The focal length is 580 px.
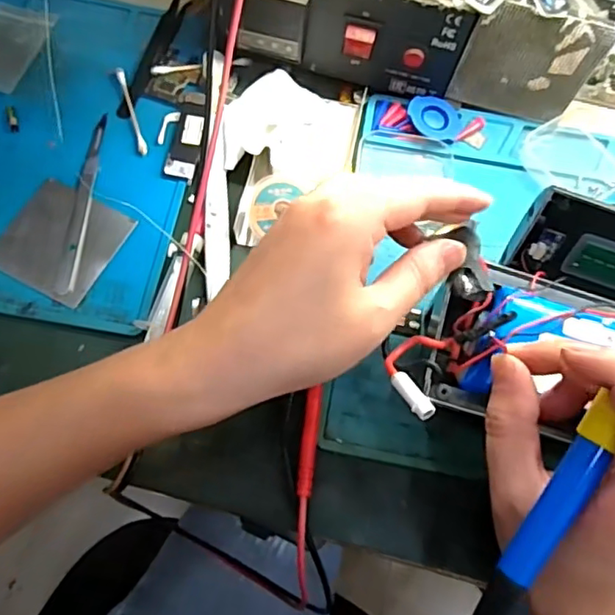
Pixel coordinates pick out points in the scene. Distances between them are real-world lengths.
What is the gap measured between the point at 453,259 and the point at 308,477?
132mm

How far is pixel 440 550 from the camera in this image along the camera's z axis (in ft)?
0.979

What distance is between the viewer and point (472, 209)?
0.888ft

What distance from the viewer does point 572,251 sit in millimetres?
328

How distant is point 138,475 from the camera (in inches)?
11.89

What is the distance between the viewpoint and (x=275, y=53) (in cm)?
38.0

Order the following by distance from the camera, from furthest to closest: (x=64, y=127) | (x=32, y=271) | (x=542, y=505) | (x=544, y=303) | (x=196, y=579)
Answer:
(x=196, y=579)
(x=64, y=127)
(x=32, y=271)
(x=544, y=303)
(x=542, y=505)

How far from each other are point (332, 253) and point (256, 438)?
12.8 centimetres

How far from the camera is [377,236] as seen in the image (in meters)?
0.240

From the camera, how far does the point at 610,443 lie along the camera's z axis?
21.1 cm

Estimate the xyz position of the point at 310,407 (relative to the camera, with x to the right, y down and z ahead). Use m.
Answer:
(0.001, 0.054, 0.312)

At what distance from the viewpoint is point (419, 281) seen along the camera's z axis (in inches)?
10.06

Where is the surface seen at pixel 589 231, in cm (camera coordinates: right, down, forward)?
(15.4, -4.2, 31.8)

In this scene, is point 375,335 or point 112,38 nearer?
point 375,335

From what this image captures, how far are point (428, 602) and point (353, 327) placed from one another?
767mm

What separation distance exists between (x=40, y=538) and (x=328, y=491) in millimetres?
829

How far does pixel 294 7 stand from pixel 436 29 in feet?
0.285

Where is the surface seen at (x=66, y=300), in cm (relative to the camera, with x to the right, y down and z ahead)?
(-14.0, -0.4, 33.1)

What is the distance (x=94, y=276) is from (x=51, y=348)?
0.159 feet

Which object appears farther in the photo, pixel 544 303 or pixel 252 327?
pixel 544 303

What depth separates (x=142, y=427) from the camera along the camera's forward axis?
0.231 m

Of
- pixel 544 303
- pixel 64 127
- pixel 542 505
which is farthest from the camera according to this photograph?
pixel 64 127

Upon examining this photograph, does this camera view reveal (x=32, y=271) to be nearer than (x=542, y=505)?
No
